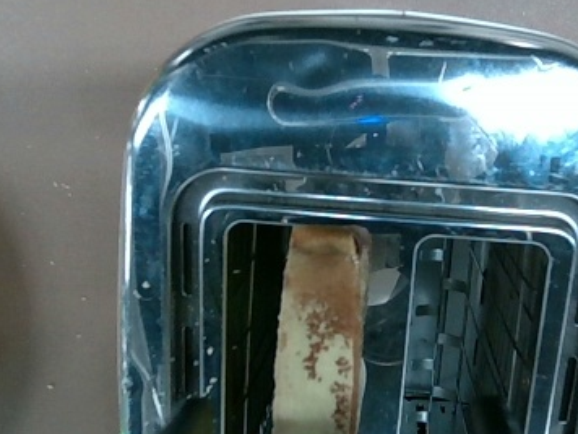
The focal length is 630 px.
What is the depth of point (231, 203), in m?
0.17
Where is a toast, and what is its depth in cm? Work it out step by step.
Position in the image: (315, 371)
Edge pixels: (274, 401), (358, 406)
Span in pixels = √((358 − 274)² + (406 − 401)²) = 84 px
True span ≈ 1.9 cm
Depth = focal length × true span / span in pixels = 630 × 1.9 / 84 = 14.2 cm
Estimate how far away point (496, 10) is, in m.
0.33
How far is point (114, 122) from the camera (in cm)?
34.5
